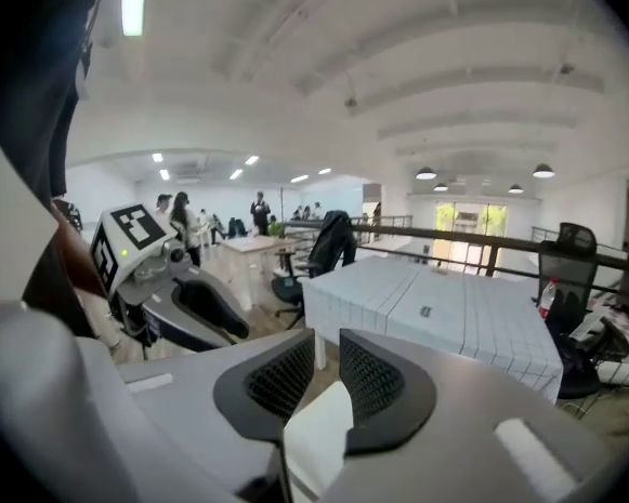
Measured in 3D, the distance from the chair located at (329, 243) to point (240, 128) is 2.4m.
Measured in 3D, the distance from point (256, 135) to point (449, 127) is 4.2m.
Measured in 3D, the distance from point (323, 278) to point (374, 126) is 4.3m.
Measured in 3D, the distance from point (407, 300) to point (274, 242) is 1.9m.
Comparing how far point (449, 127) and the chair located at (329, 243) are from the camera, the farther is point (449, 127).
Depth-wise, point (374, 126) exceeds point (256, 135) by 1.0m.
